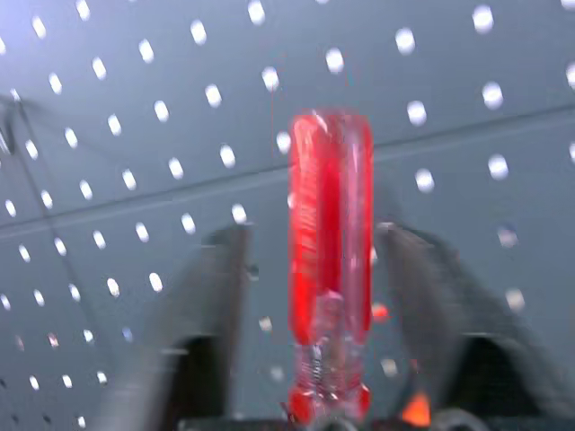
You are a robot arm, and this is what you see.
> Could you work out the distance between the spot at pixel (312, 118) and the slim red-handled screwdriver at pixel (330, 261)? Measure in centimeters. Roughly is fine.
The distance is about 4 cm.
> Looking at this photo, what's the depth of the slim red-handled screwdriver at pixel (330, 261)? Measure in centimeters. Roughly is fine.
The slim red-handled screwdriver at pixel (330, 261) sits about 10 cm away.
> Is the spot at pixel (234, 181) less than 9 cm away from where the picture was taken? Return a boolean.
false
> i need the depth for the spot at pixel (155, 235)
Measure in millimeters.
About 183 mm from the camera.
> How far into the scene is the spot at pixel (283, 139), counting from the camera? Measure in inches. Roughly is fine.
That's 6 in.
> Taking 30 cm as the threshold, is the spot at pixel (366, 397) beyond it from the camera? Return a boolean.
false
